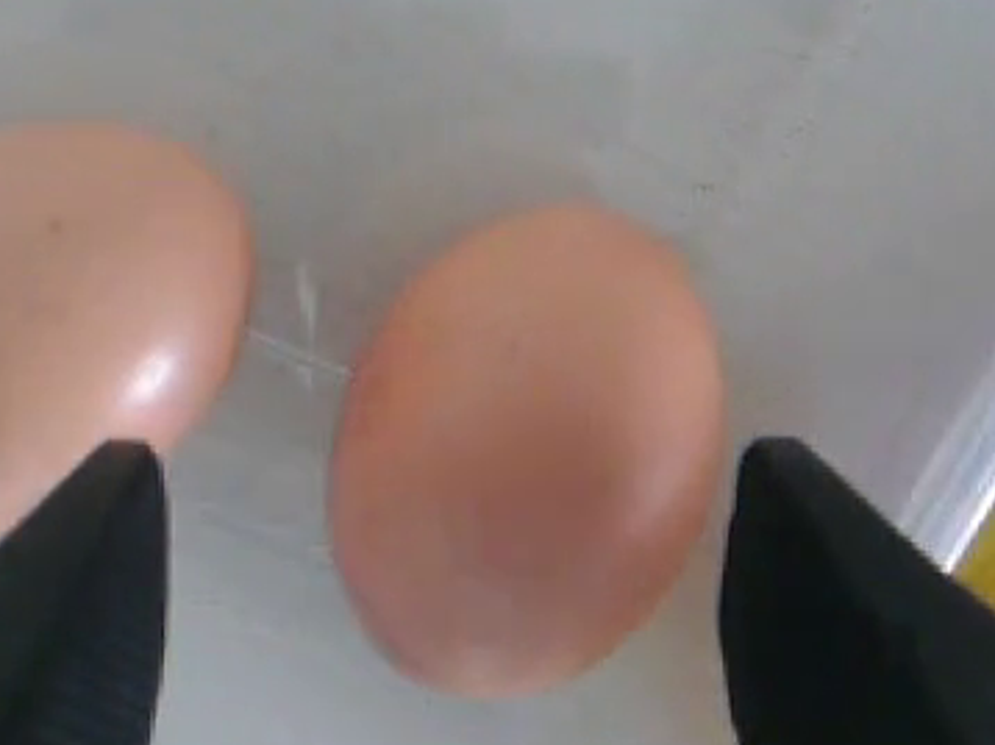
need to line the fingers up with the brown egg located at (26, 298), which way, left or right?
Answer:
I'd say left.
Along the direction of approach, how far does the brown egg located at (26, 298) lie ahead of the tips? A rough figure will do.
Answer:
0.02 m along the approach axis.
